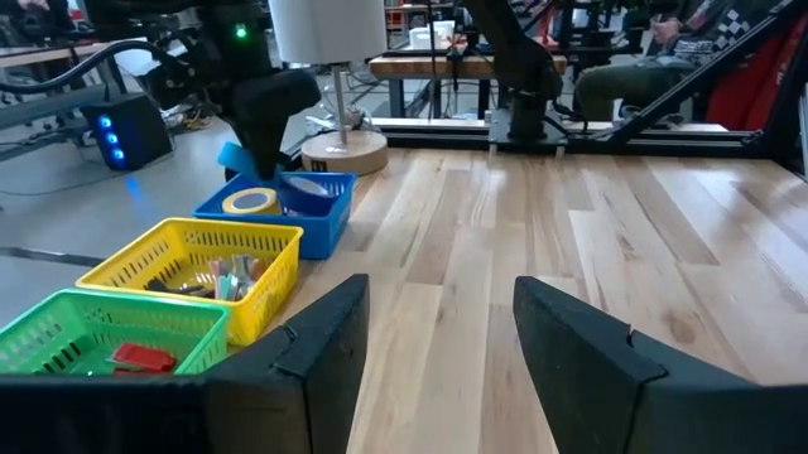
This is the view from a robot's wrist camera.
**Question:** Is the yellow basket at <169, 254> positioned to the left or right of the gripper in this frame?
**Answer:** From what I can see, left.

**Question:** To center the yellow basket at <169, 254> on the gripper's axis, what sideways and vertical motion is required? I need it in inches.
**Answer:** The gripper should go 9.8 inches left and 4.2 inches down.

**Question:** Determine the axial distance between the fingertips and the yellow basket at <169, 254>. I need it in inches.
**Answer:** 11.0 inches from the fingertips.

